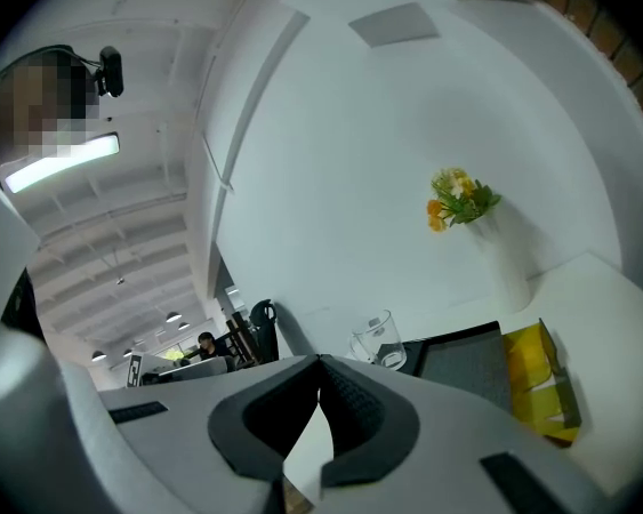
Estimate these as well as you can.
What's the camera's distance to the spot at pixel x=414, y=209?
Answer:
0.472 metres
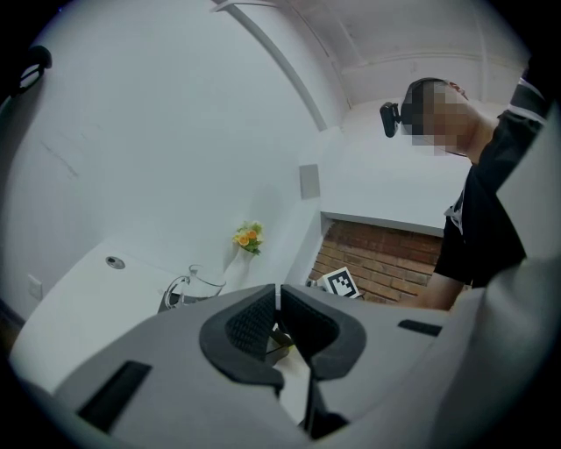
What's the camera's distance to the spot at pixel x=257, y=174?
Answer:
0.629 metres
